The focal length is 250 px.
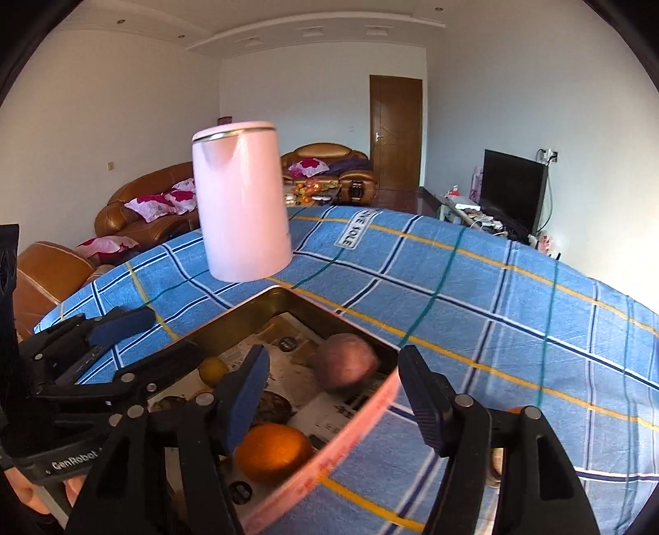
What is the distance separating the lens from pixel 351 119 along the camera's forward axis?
11.469 ft

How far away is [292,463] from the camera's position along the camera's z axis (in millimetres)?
112

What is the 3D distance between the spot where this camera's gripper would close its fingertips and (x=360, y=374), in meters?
0.056

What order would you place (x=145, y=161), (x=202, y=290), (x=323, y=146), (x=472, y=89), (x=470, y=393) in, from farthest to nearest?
1. (x=323, y=146)
2. (x=145, y=161)
3. (x=472, y=89)
4. (x=202, y=290)
5. (x=470, y=393)

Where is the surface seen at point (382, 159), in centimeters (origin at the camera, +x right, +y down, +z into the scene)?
(85.5, -211.1, 386.9)

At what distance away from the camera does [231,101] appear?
10.832 ft

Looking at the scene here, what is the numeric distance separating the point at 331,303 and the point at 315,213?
0.738 feet

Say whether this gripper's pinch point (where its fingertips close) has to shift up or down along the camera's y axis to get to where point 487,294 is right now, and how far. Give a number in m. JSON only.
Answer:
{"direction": "up", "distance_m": 0.023}

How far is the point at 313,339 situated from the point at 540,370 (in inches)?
9.58

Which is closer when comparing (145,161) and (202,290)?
(202,290)

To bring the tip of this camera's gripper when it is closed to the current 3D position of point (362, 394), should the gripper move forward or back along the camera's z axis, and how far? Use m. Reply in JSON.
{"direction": "forward", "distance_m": 0.058}

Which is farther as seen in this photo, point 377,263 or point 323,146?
point 323,146

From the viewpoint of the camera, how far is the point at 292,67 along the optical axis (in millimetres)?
2987

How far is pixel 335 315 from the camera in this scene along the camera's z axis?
212mm

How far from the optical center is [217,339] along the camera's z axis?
21.5 centimetres

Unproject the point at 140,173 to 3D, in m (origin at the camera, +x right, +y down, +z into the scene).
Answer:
(-2.265, -1.297, 2.127)

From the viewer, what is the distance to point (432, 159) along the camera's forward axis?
11.133 feet

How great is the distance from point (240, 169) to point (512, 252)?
37.1 centimetres

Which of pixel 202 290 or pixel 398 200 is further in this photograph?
pixel 398 200

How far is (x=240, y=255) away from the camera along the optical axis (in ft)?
1.066

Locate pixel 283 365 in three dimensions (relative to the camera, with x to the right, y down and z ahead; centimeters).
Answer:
(-4.4, 7.4, 21.9)

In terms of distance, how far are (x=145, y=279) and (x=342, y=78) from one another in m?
4.349

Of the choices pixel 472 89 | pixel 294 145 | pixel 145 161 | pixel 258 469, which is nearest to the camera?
pixel 258 469

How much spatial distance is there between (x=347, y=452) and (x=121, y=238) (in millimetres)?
1717

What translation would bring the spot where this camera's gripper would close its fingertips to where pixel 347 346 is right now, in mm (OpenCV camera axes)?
(10, 9, 48)

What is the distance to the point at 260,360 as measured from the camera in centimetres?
10.3

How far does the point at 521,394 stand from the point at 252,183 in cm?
37.3
